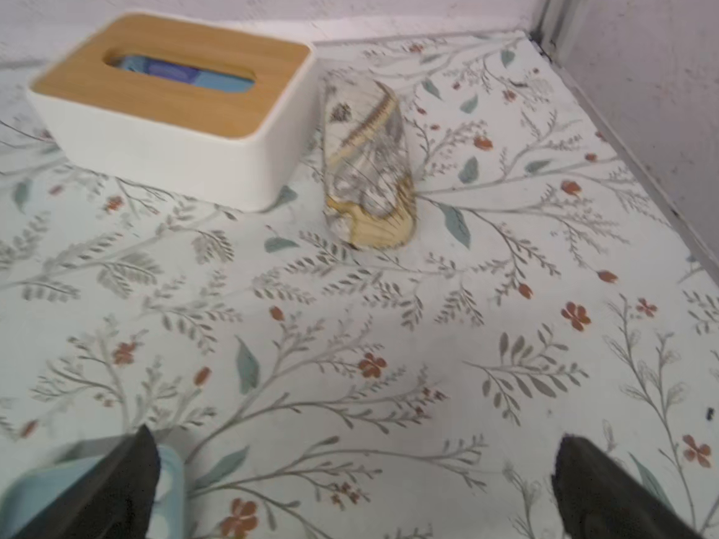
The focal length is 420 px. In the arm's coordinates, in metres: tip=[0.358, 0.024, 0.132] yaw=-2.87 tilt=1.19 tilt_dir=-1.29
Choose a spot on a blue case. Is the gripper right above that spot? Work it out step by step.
Blue case: at (34, 491)
Where the gripper would land: (358, 538)
Gap right in the picture ≈ -0.151 m
Gap up in the picture ≈ 0.017 m
Picture right, in the arm's axes = (cos(yaw), sin(yaw)) = (cos(-2.87), sin(-2.87)) = (-0.963, -0.268)
Picture up, in the arm's axes = (-sin(yaw), cos(yaw)) = (0.268, -0.963)
Move = gap right · picture right + gap up · picture up = -0.151 · (-0.963, -0.268) + 0.017 · (0.268, -0.963) = (0.150, 0.024) m
Goal = tip + move = (0.358, 0.024) + (0.150, 0.024) = (0.508, 0.048) m
Length of the move = √(0.150² + 0.024²) = 0.152 m
Lined up (within 0.02 m)? 0.152 ≥ 0.02, so no
